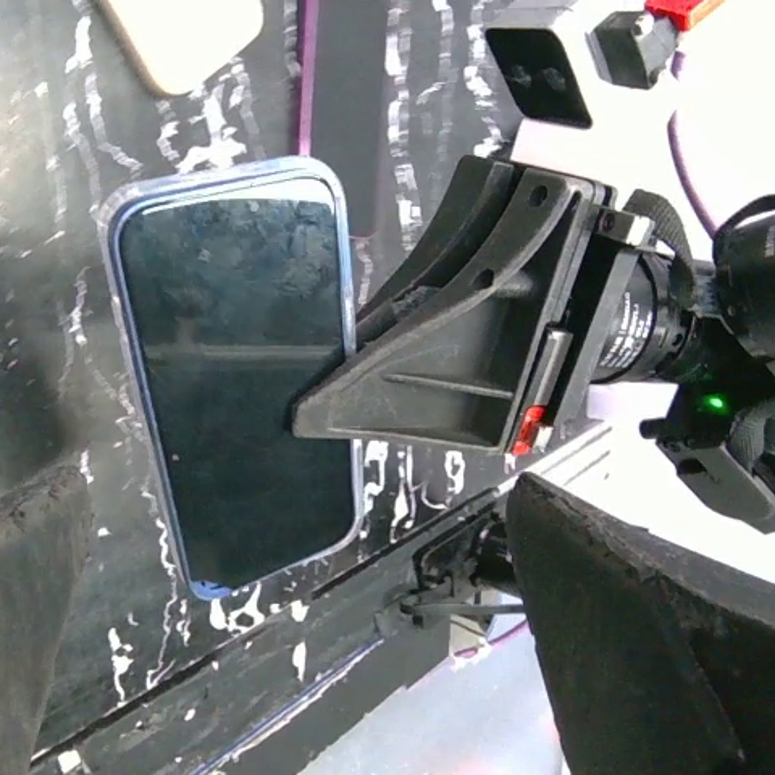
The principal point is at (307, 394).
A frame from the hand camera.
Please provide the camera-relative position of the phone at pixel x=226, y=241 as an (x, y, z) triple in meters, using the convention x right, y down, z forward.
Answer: (-0.023, -0.044, 0.200)
